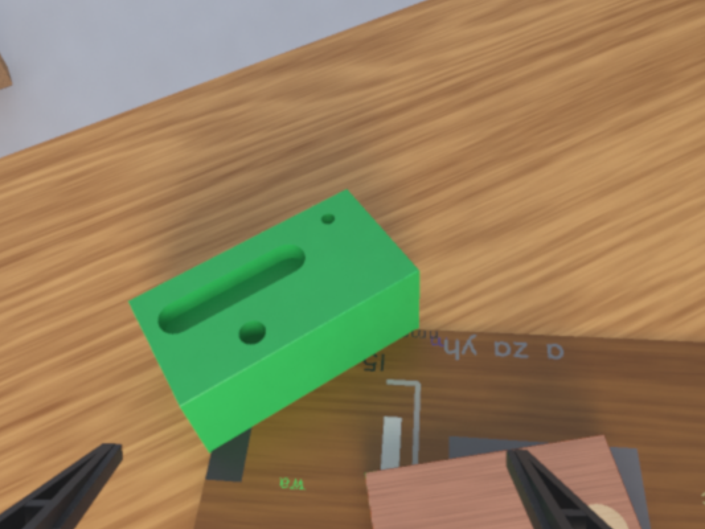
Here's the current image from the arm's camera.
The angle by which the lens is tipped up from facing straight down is 37 deg.
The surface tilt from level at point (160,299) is 1 deg.
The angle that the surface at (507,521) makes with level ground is 0 deg.
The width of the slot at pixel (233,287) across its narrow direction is 2.0 cm.
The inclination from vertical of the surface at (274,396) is 0 deg.
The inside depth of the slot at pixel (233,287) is 1.3 cm.
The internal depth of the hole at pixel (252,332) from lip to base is 1.4 cm.
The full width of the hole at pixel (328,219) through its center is 0.8 cm.
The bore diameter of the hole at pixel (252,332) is 1.4 cm.
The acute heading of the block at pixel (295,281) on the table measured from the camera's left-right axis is 32 deg.
